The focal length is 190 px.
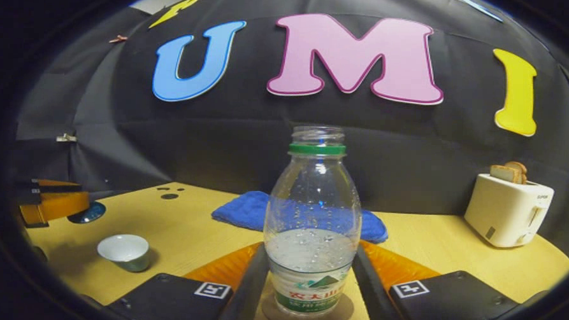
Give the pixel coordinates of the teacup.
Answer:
(123, 251)

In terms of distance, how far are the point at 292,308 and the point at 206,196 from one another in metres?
0.438

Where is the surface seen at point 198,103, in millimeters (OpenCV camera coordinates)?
(-245, -186, 476)

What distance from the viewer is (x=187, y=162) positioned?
560 mm

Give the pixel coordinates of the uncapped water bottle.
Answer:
(313, 222)

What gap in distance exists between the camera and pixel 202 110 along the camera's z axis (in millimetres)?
480

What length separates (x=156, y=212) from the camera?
1.116 feet

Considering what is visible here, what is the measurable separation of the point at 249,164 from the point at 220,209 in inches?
6.79

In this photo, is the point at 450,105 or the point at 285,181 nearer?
the point at 285,181

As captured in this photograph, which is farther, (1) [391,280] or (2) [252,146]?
(2) [252,146]

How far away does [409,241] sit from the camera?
0.869 feet

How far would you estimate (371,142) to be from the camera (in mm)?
391

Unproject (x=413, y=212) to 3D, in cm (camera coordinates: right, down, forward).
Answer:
(33.9, 15.0, 40.8)

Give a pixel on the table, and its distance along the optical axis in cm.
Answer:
(443, 248), 21.7 cm

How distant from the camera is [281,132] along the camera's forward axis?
44.3 cm

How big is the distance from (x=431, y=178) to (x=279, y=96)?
42.6 centimetres

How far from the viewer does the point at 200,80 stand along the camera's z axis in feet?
1.470

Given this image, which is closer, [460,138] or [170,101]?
[460,138]

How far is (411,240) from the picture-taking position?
26.9cm

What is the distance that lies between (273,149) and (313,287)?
0.388 meters
